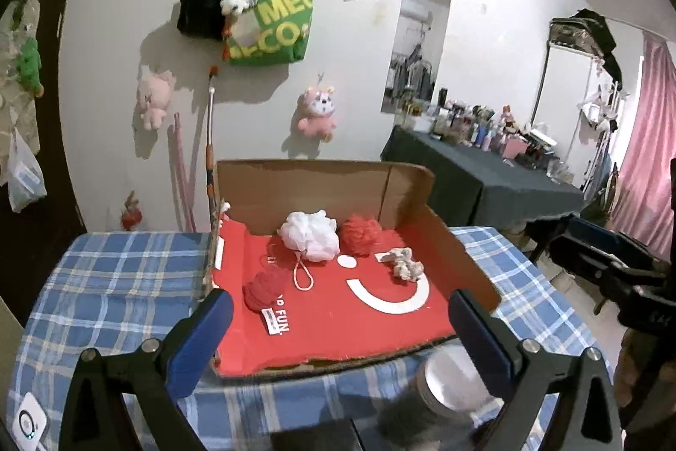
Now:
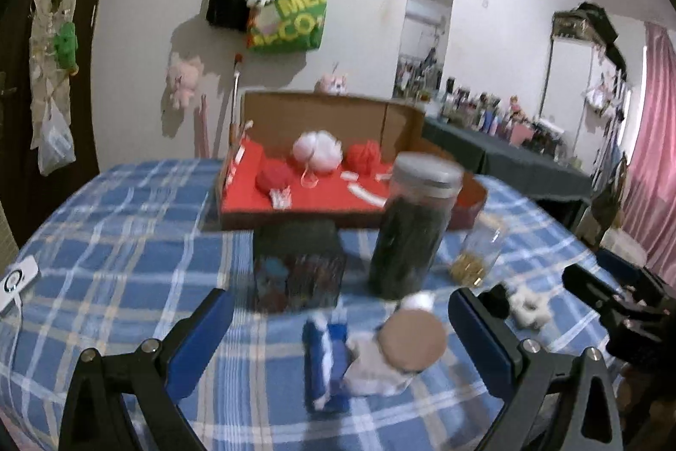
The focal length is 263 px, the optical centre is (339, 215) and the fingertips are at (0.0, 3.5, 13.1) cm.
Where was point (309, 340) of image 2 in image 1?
out of view
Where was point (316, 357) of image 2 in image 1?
out of view
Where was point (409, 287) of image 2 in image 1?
[419, 440]
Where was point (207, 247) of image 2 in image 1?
[211, 407]
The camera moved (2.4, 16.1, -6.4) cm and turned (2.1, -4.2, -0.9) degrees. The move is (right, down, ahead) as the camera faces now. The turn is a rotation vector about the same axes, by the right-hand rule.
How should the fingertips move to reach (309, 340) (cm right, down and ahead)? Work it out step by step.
Same point in image 1: out of view, so can't triangulate
Depth by eye: about 18.4 cm
Right of the camera: about -2.3 cm
Down from the camera: about 9.6 cm
Offset = (right, down, depth) - fingertips = (-2.3, 9.6, 18.4) - (0.0, 3.5, 13.1) = (-2.3, 6.1, 5.3) cm
Between the fingers? no
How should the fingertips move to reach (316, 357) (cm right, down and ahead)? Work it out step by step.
Same point in image 1: out of view, so can't triangulate
Depth by eye: about 16.5 cm
Right of the camera: about -1.6 cm
Down from the camera: about 10.0 cm
Offset = (right, down, depth) - fingertips = (-1.6, 10.0, 16.5) - (0.0, 3.5, 13.1) = (-1.6, 6.5, 3.4) cm
Between the fingers? no
